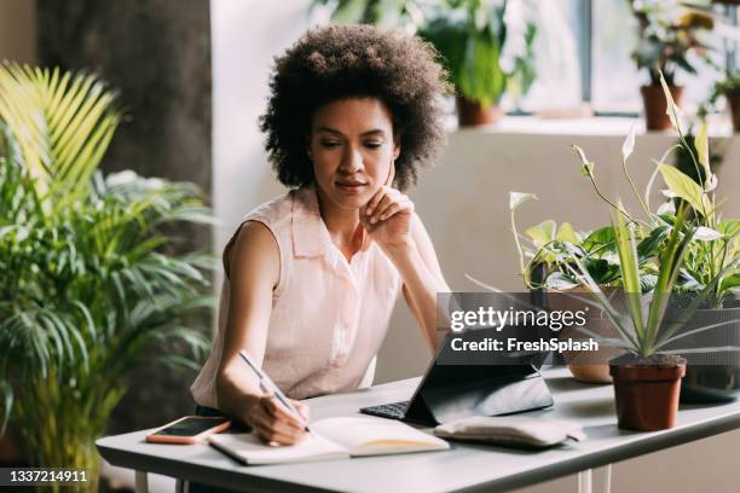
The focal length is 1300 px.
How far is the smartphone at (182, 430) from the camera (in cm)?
226.7
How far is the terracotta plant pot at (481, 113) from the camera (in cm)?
454.7
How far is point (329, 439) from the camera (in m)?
2.146
